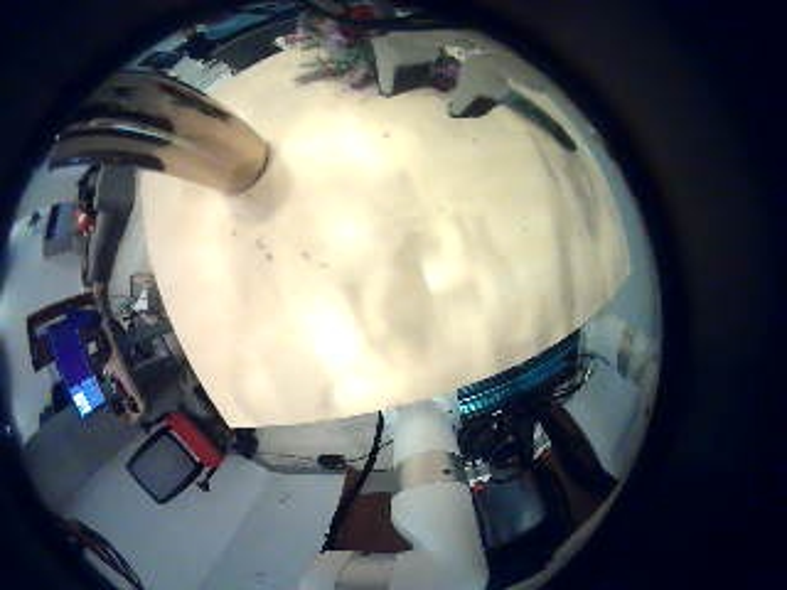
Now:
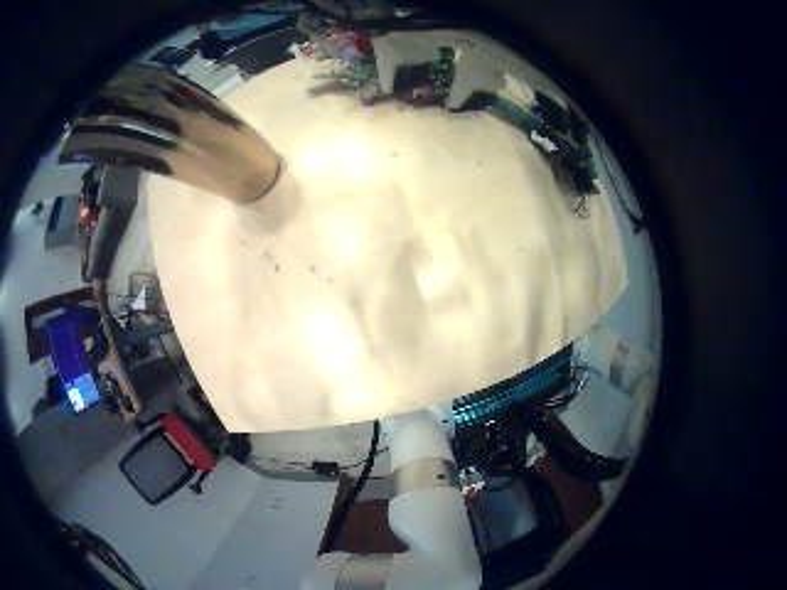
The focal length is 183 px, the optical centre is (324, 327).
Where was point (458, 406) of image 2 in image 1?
[463, 397]
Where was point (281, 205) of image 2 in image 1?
[272, 193]
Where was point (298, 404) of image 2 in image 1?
[298, 397]
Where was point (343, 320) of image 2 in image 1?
[340, 308]
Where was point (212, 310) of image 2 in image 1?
[208, 305]
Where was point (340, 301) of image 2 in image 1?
[336, 288]
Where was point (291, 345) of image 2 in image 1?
[288, 336]
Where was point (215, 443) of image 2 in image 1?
[222, 440]
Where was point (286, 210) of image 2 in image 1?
[277, 197]
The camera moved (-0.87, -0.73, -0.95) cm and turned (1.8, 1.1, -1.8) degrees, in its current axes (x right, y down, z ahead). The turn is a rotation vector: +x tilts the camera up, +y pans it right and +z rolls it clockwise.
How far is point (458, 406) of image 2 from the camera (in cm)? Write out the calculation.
Match in image 1: (463, 397)
Lens distortion: too large to triangulate
Depth by eye ≈ 27.7 cm
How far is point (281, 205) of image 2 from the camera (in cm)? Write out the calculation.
Match in image 1: (272, 193)
Lens distortion: too large to triangulate
Depth by eye ≈ 23.0 cm
